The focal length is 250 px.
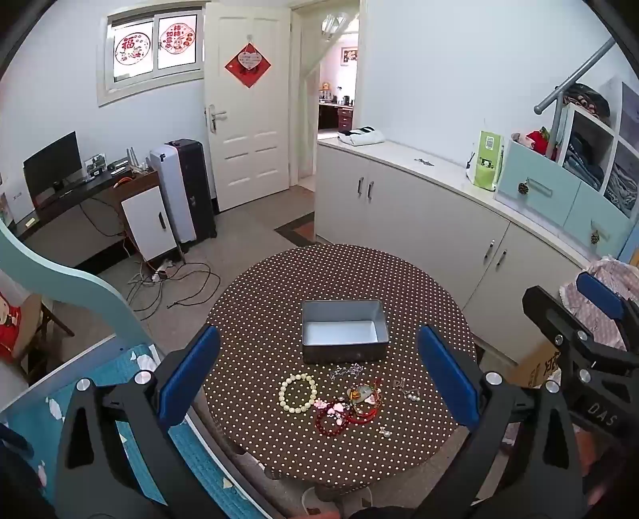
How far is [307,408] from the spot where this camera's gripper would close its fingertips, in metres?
0.27

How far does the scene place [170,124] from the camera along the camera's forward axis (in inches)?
54.84

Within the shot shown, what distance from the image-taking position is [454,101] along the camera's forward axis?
39.46 inches

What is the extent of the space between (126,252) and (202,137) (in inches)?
43.93

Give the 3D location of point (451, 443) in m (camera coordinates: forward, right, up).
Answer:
(0.683, 0.544, -0.763)

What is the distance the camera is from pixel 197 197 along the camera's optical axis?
4.899 feet

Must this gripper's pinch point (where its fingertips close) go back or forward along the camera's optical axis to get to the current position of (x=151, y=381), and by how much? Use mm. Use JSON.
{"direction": "back", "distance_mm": 70}

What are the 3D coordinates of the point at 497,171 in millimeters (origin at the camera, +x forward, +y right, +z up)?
(873, 834, 413)

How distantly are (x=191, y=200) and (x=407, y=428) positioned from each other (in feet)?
5.50

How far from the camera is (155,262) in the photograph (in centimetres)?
138.5

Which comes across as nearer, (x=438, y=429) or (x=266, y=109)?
(x=438, y=429)

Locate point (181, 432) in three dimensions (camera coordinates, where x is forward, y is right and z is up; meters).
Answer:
(0.437, -0.355, -0.447)

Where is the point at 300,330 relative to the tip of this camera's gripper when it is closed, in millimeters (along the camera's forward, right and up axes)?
(303, -34, -96)

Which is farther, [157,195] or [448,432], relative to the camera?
[157,195]

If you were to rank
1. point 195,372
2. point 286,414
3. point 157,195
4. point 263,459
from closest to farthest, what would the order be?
point 195,372
point 263,459
point 286,414
point 157,195

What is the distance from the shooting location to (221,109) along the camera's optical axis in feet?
5.15

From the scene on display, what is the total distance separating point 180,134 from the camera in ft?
4.89

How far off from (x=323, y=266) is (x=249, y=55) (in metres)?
1.95

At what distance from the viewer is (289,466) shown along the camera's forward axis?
0.807 ft

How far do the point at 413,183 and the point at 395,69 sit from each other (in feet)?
2.77

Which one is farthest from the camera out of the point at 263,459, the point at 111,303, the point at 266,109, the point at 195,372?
the point at 266,109

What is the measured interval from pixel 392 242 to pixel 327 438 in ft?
3.65

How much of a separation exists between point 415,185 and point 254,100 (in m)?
1.56

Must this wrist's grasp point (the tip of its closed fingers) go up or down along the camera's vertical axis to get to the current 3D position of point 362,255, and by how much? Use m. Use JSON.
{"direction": "up", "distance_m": 0.043}

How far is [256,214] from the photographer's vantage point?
206.5 cm

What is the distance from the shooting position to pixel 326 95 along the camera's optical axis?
4.63 m

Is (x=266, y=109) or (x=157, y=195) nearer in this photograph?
(x=157, y=195)
